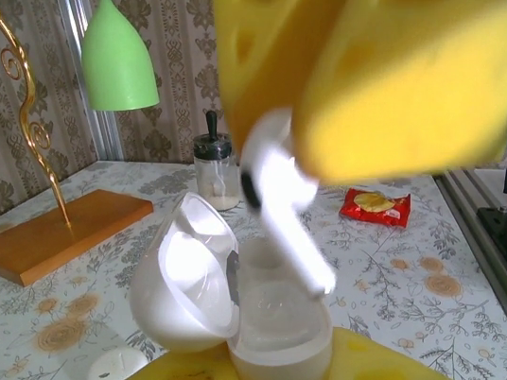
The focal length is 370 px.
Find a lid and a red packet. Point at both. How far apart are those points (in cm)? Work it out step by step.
Lid: at (183, 305), depth ≈ 6.1 cm
Red packet: at (366, 206), depth ≈ 54.2 cm
Difference across the image ≈ 14.5 cm
Depth difference = 54.2 - 6.1 = 48.1 cm
Distance = √(difference across the image² + depth difference²) = √(14.5² + 48.1²) = 50.2 cm
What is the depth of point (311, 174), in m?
0.061
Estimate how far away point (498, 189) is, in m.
0.637
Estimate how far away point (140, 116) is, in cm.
81.2
